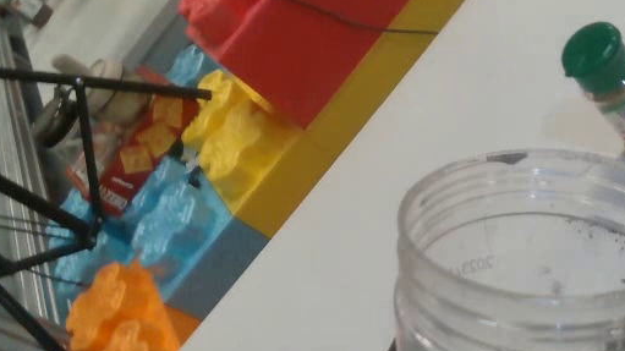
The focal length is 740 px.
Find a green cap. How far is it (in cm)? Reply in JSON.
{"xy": [595, 58], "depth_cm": 42.0}
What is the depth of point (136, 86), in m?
1.012
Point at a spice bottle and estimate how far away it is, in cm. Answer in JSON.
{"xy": [612, 77], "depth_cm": 42.5}
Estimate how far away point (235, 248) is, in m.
0.976
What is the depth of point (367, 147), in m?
0.690
